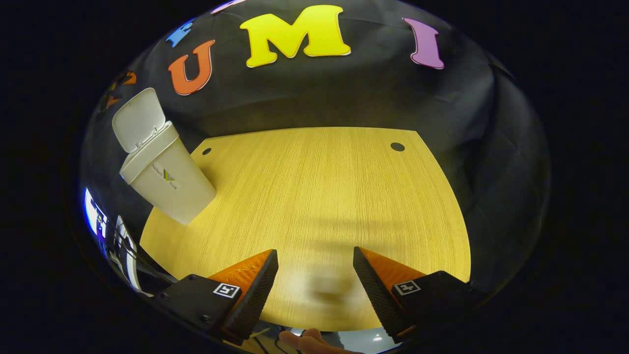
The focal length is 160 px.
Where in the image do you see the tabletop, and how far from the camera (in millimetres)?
(319, 206), 371 mm

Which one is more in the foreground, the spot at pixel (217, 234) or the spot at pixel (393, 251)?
spot at pixel (393, 251)

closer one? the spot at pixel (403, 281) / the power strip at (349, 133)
No power strip visible

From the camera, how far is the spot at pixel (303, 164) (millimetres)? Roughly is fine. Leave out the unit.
478

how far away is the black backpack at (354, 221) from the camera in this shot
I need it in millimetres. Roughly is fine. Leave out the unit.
No black backpack in this image

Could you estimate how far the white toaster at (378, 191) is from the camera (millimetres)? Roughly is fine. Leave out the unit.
Not in frame

